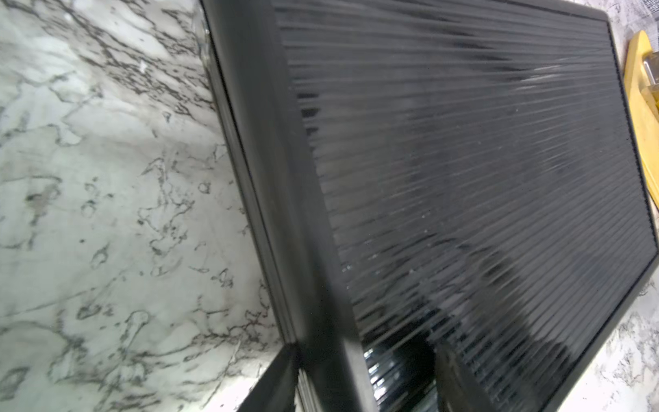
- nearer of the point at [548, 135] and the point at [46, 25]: The point at [46, 25]
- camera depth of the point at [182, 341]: 4 inches
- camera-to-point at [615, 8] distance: 14 inches
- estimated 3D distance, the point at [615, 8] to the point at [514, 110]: 19 inches
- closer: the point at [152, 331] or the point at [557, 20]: The point at [152, 331]
